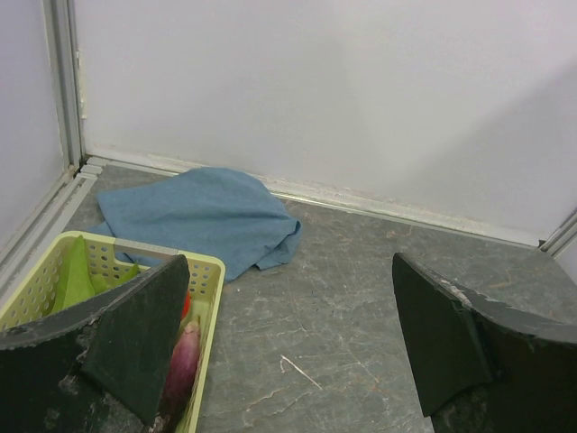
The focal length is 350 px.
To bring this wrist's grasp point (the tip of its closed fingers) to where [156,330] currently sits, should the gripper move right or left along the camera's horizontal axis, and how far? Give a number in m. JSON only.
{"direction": "left", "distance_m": 0.042}

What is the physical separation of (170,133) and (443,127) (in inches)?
22.30

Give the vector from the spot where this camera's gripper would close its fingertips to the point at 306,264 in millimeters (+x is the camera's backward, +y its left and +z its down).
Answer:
(-486, -24, 68)

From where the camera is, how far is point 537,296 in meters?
0.764

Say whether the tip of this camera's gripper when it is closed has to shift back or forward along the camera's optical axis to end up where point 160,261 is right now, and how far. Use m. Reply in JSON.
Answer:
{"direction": "forward", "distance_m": 0.321}

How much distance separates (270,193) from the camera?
0.718m

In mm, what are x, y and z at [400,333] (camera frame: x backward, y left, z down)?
(-575, -175, 192)

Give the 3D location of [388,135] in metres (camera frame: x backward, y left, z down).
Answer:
(-0.743, -0.199, -0.170)

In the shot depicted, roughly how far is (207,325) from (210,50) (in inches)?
18.51

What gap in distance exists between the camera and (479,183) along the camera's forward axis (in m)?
0.835

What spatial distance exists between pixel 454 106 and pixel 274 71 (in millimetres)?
369

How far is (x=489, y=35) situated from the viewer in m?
0.624

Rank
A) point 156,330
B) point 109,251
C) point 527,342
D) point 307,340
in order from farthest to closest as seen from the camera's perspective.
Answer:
point 307,340
point 109,251
point 156,330
point 527,342

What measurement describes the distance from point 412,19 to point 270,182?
41.4cm

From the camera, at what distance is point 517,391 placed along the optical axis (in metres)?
0.066

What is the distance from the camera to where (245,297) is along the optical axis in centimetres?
54.2

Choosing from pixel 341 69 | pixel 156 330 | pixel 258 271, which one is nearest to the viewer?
pixel 156 330

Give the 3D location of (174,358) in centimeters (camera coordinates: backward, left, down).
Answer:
(-39.4, 13.5, 16.1)

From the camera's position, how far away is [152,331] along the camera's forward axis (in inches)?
4.34

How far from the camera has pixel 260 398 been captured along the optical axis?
1.418 ft

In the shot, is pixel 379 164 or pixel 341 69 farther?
pixel 379 164

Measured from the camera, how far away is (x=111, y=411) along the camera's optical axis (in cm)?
8.5

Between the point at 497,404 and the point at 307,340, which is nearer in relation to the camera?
the point at 497,404

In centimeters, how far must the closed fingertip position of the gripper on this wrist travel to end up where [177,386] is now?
30.2

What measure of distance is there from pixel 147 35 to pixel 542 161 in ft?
2.854

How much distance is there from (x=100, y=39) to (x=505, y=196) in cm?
93.2

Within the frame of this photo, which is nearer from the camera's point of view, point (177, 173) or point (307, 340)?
point (307, 340)
